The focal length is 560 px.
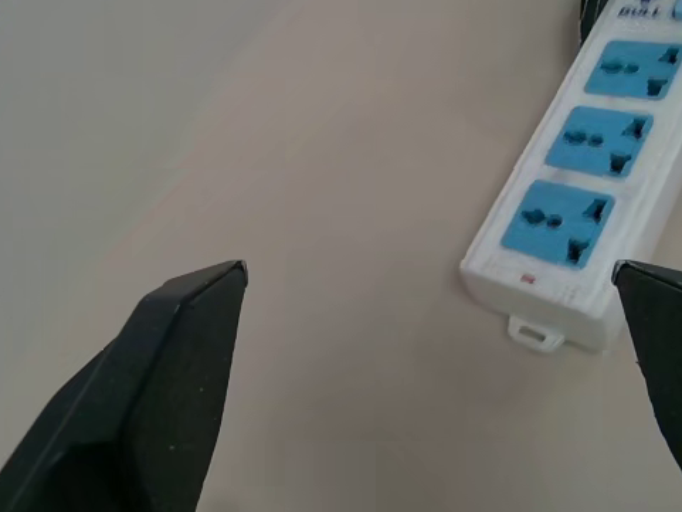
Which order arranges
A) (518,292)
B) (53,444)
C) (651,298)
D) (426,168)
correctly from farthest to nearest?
(426,168) > (518,292) > (651,298) > (53,444)

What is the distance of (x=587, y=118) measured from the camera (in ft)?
0.719

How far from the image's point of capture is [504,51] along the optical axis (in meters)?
0.291

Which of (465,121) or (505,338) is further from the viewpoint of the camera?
(465,121)

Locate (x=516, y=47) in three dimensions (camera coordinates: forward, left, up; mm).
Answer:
(289, -94, 112)

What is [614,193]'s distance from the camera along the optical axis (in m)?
0.199

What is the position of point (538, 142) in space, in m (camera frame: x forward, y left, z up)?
(0.225, -0.082, 0.047)

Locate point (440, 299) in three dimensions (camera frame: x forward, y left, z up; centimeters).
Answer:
(24.0, -4.3, -1.9)

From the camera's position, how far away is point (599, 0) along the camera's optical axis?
250 mm

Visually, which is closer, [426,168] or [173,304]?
[173,304]

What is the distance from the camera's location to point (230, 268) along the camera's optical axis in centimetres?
9.5

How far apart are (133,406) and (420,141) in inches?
9.60

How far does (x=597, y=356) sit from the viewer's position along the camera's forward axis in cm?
20.4

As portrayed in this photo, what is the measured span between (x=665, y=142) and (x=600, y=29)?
0.238 feet

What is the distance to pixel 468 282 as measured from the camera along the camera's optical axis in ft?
0.734

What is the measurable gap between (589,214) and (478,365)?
0.072m

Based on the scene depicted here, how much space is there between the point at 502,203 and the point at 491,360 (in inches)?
2.48

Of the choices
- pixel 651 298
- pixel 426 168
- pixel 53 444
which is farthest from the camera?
pixel 426 168

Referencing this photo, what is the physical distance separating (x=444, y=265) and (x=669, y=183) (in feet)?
0.314

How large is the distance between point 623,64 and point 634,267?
6.69 inches

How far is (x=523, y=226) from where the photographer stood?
21.0cm

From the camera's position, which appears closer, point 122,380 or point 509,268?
point 122,380

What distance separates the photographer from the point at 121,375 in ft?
0.216
